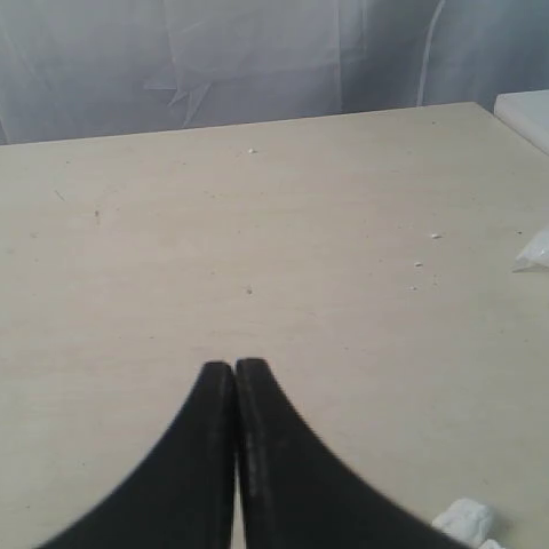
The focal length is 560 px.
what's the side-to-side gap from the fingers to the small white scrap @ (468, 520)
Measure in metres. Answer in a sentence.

Compared with the fingertips, the small white scrap @ (468, 520) sits off to the side by 0.106 m to the right.

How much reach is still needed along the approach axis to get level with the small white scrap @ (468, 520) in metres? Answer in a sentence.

The forward offset of the small white scrap @ (468, 520) from the gripper's fingertips along the approach axis is 0.094 m.

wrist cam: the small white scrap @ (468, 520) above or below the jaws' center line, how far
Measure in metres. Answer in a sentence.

In the wrist view, the vertical jog that puts the tool tip in line with the small white scrap @ (468, 520) is 0.128 m down.

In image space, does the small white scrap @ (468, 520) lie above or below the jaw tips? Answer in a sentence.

The small white scrap @ (468, 520) appears below the jaw tips in the picture.

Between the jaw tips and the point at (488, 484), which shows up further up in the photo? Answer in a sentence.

In the photo, the jaw tips appear further up.

